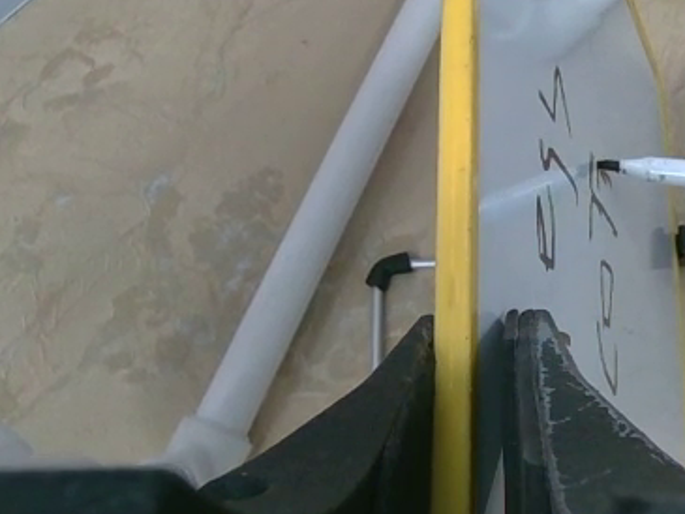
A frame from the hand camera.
Prompt: Distance of the spot at pixel column 107, row 212 from the lens in centimeters?
Response: ~46 cm

Prompt: how far away is the spot at pixel column 434, row 6 from the camera in this shot
[centimeters]
Response: ~44 cm

Prompt: Pick the nearer of the spot at pixel column 517, row 301 and the spot at pixel column 76, row 233.
Response: the spot at pixel column 517, row 301

Prompt: Please compute the straight-line distance between the spot at pixel column 106, row 220 and the spot at pixel column 517, row 301. [centimeters]
Response: ~34 cm

Prompt: Looking at this photo, what's the depth of the spot at pixel column 635, row 209 in centimeters?
Response: ~29 cm

Prompt: Guess how far the spot at pixel column 106, row 220 is from the lens. [centimeters]
Response: ~46 cm

Prompt: I need to know if the spot at pixel column 8, row 30 is closer than 23 cm to the camera.
Response: no

